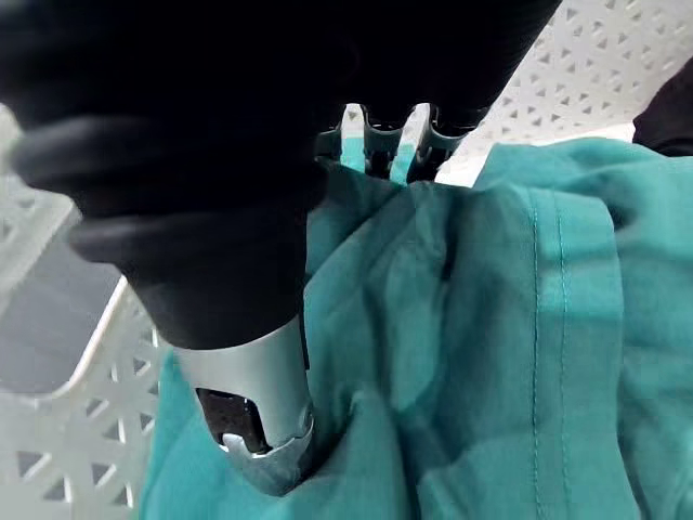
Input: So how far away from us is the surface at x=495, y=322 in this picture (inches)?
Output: 3.8in
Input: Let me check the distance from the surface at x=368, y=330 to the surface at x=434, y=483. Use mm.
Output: 45mm
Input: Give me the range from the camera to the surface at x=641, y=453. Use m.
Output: 0.089m
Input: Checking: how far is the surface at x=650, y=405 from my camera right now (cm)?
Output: 9.2cm
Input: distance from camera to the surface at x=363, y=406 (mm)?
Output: 93mm
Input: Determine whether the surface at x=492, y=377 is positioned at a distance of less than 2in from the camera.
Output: no
